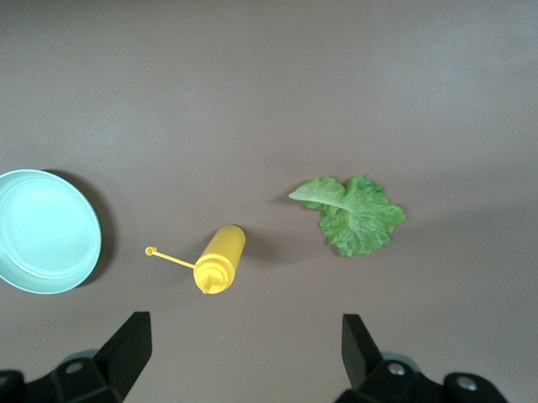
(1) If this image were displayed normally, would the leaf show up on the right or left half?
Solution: Right.
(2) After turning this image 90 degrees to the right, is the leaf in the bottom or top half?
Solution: Bottom.
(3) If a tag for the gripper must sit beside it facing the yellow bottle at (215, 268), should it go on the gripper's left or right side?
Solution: Left.
